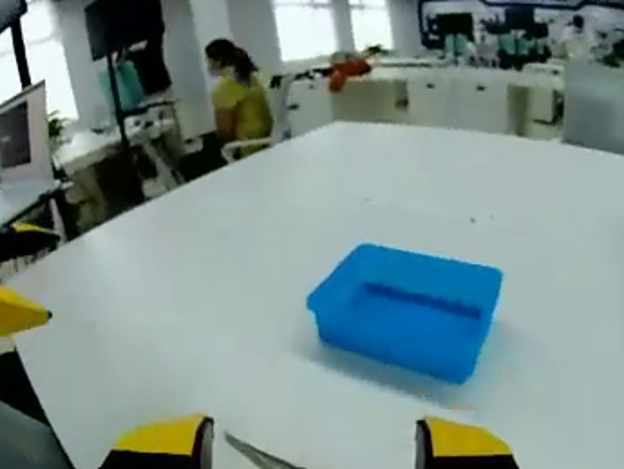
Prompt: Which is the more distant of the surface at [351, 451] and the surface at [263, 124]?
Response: The surface at [263, 124]

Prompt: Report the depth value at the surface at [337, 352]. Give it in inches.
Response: Around 14.2 inches

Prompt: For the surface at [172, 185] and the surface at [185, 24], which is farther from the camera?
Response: The surface at [185, 24]

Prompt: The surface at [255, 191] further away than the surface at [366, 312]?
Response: Yes

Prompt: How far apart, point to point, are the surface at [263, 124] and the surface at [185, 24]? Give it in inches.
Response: Around 123.6 inches

